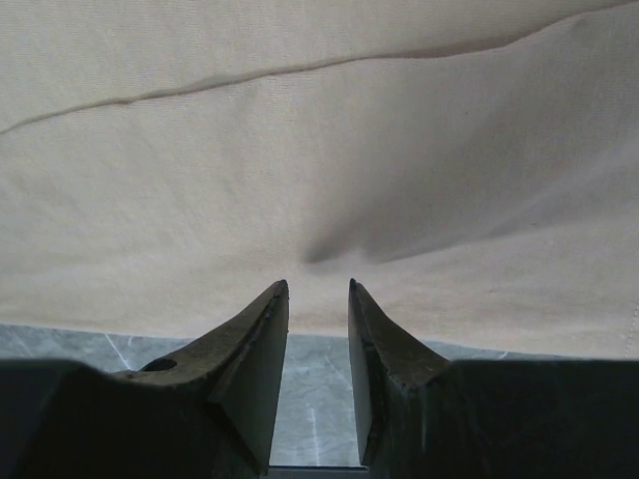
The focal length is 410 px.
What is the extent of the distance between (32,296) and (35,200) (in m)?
0.083

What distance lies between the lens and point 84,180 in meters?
0.172

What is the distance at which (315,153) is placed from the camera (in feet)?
0.464

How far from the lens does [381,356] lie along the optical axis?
0.262ft

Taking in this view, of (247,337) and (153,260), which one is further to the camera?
(153,260)

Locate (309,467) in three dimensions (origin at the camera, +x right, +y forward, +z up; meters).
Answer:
(-0.008, 0.325, -0.183)

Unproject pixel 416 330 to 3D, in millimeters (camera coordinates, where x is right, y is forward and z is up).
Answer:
(46, 191, -43)

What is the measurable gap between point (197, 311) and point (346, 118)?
0.136 meters

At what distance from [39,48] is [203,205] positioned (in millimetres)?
74

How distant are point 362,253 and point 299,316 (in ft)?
0.180

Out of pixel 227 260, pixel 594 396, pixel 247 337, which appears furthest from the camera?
pixel 227 260

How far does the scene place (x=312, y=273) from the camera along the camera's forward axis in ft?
0.590

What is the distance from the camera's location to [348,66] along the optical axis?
0.119 meters

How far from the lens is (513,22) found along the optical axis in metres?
0.104

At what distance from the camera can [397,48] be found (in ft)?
0.377

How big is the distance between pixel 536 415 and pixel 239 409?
5.7 cm

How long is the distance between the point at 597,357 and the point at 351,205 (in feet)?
0.437

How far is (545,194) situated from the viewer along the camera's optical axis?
0.436 ft

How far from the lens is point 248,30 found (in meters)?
0.120

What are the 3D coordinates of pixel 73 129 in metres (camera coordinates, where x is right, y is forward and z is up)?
(-0.093, 0.155, 0.042)

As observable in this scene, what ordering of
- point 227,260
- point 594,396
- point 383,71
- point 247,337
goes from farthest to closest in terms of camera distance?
point 227,260 > point 383,71 > point 247,337 > point 594,396

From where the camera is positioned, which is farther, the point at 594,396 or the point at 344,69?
the point at 344,69

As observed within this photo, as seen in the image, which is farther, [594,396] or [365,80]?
[365,80]
